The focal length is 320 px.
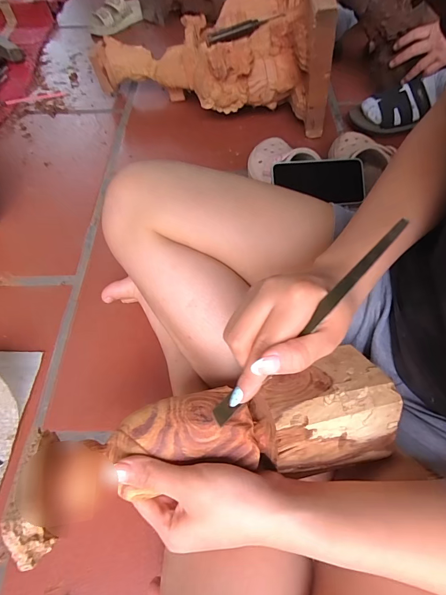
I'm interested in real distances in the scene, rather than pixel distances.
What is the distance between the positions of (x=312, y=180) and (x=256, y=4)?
0.446 metres

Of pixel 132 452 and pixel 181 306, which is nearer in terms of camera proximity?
pixel 132 452

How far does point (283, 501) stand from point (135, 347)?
0.320 m

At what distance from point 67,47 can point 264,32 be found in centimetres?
71.7

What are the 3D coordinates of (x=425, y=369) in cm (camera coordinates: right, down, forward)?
(18.4, 6.5, 29.4)

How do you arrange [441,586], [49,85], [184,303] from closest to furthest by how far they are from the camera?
[441,586] → [184,303] → [49,85]

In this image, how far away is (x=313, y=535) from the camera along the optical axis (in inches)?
8.17

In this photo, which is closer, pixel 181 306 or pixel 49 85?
pixel 181 306

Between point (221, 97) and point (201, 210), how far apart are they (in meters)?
0.473

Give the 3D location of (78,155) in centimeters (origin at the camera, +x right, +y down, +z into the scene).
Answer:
(-32.6, -32.0, 73.0)

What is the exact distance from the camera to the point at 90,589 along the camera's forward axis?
1.131 feet

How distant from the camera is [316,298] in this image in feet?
0.720

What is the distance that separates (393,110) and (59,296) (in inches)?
30.61

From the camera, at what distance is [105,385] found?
460 mm

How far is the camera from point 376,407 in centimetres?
25.9

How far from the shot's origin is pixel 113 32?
42.08 inches

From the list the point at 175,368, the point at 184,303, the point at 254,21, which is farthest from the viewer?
the point at 254,21

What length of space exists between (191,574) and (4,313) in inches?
18.62

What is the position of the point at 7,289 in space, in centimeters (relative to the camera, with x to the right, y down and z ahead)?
(-36.8, -1.4, 55.3)

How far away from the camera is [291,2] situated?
27.19 inches

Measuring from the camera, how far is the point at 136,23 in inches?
43.91

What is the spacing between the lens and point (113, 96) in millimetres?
852

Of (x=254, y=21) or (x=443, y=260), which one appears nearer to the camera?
(x=443, y=260)
